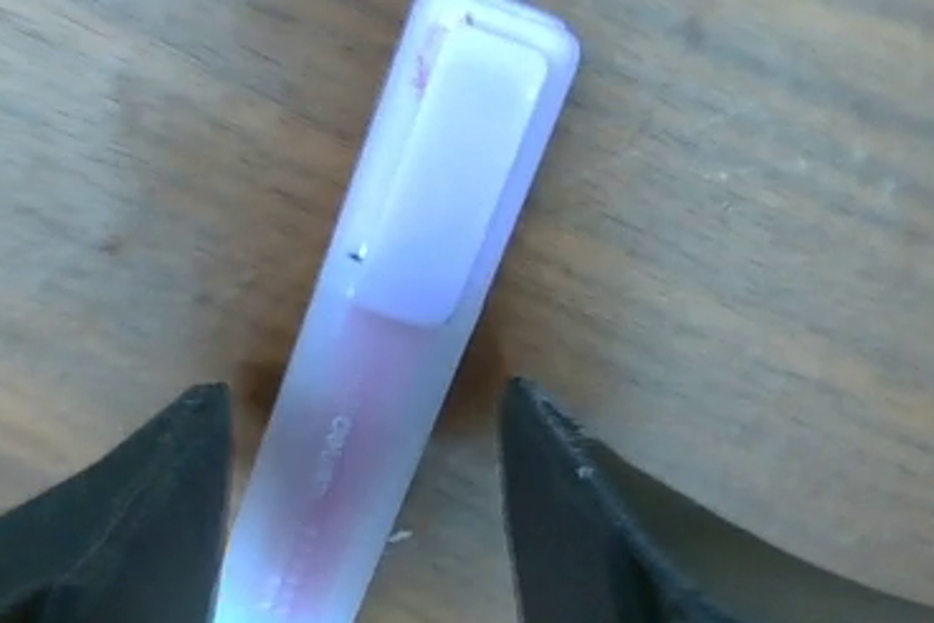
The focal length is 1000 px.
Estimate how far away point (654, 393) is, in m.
0.159
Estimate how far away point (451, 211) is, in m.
0.135
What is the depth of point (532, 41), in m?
0.128
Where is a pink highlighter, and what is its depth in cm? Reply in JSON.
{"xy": [484, 67], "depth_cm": 13.0}
